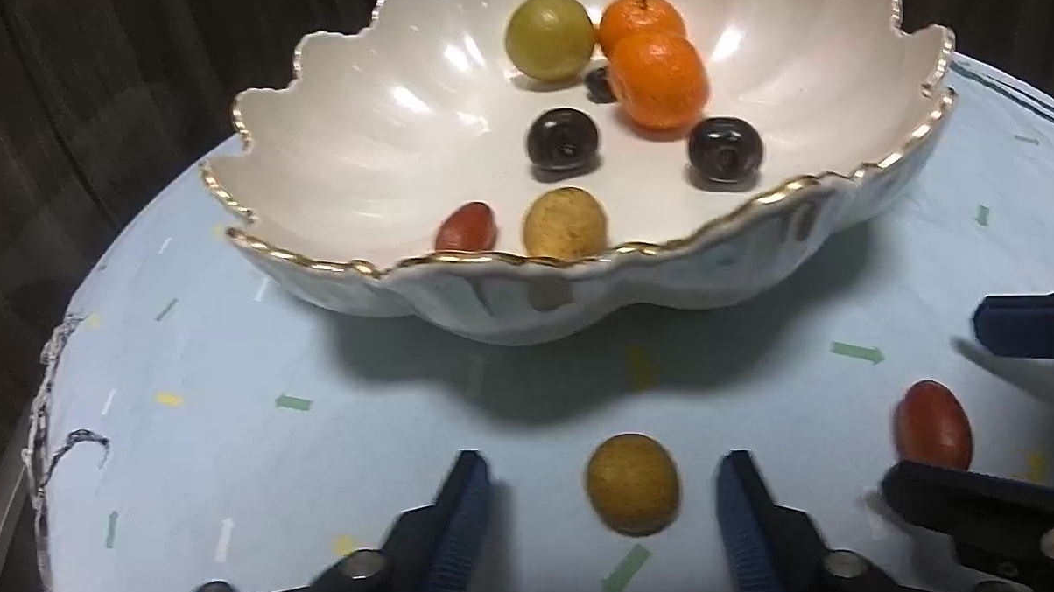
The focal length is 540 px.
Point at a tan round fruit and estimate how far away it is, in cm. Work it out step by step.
Position in the image: (633, 478)
Opposite edges: (589, 499), (676, 470)
Size in the image = √((676 - 589)² + (499 - 470)²) = 92 px
Physical size ≈ 2.1 cm
Depth = focal length · physical size / size in the image = 540 · 2.1 / 92 = 12.3 cm
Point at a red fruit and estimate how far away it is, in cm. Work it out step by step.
Position in the image: (467, 230)
Opposite edges: (440, 226), (495, 226)
Size in the image = 495 - 440 = 55 px
Physical size ≈ 1.9 cm
Depth = focal length · physical size / size in the image = 540 · 1.9 / 55 = 18.7 cm
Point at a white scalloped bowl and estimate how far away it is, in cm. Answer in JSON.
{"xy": [404, 119], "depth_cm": 24.4}
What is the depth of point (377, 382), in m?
0.160
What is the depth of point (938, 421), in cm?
11.5
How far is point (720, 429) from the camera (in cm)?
13.9
